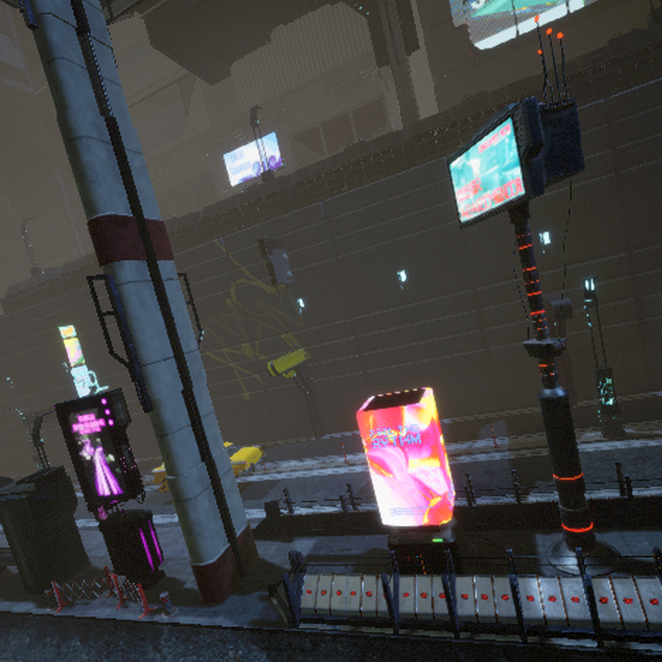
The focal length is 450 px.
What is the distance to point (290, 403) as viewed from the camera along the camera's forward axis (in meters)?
25.4

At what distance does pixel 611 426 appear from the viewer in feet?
53.1

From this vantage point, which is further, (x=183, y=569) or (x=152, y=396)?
(x=183, y=569)

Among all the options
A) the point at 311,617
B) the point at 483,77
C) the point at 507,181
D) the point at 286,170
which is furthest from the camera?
the point at 286,170

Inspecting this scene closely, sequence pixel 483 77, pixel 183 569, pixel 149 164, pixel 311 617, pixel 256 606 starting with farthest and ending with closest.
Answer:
pixel 149 164 > pixel 483 77 > pixel 183 569 > pixel 256 606 > pixel 311 617

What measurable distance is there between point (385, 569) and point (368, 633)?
7.34 ft

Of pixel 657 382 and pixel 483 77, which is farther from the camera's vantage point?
pixel 483 77

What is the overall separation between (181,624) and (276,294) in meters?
17.0

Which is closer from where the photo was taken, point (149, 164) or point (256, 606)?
point (256, 606)

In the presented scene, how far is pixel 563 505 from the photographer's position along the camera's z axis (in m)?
10.1

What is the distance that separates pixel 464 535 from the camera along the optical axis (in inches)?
476

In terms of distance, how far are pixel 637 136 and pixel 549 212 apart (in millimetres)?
3794

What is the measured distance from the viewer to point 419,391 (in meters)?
10.9

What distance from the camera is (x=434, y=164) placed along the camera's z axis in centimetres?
2142

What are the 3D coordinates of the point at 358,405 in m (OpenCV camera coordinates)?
(1.40, 4.08, 24.19)

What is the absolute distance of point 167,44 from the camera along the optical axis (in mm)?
25457

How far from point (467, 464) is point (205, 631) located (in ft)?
34.5

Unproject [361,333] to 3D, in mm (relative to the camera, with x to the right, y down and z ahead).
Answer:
(1478, 219, 23632)

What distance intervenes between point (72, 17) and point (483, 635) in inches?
640

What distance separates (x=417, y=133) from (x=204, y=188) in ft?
84.5

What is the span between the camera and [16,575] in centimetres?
1544

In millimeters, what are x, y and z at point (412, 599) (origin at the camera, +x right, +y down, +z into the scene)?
(1704, 5705, 9258)

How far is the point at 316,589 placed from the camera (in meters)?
10.1
